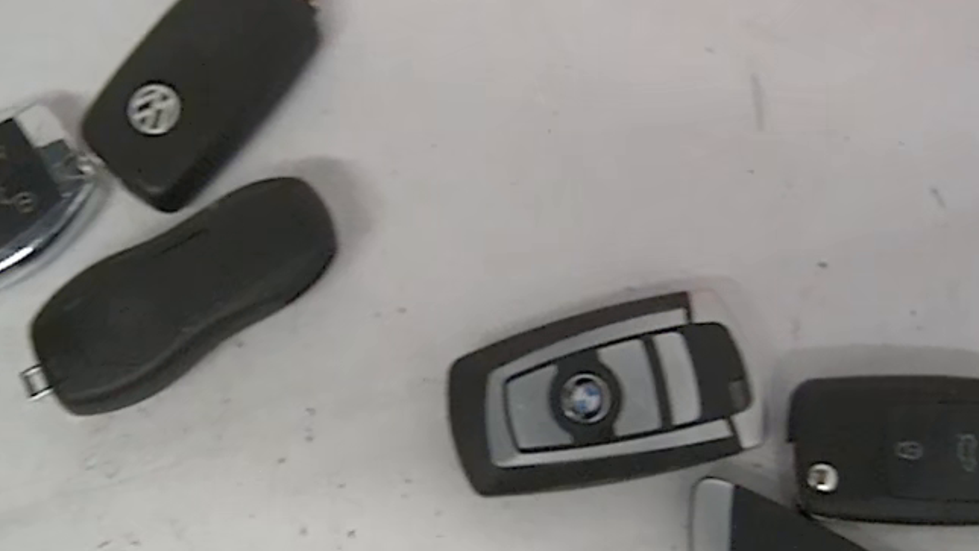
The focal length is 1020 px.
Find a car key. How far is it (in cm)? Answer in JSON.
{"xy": [163, 299], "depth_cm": 24.9}
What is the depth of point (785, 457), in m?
0.259
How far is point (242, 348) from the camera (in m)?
0.267
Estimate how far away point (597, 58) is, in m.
0.278
